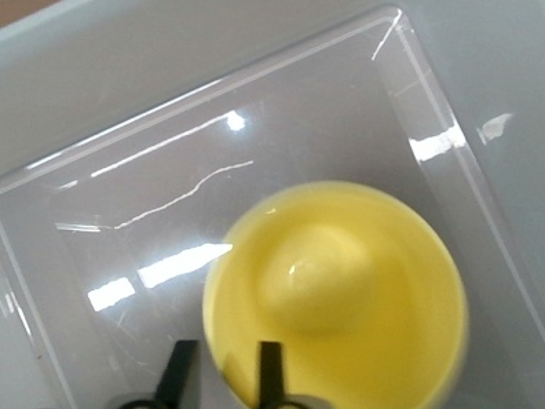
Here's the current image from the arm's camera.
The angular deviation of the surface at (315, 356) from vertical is 31 degrees.
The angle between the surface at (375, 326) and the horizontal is 62 degrees.
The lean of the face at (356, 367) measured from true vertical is 28 degrees.
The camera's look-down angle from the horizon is 87 degrees.
